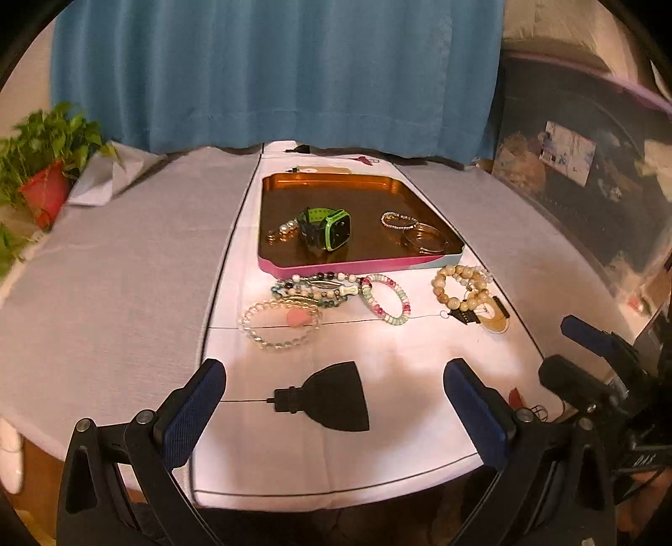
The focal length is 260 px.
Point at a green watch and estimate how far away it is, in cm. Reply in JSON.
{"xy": [323, 228], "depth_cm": 27.0}
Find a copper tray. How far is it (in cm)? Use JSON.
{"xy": [374, 249], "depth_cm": 30.9}
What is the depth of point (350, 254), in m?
0.298
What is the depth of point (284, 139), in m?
0.592
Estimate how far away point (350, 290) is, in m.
0.238
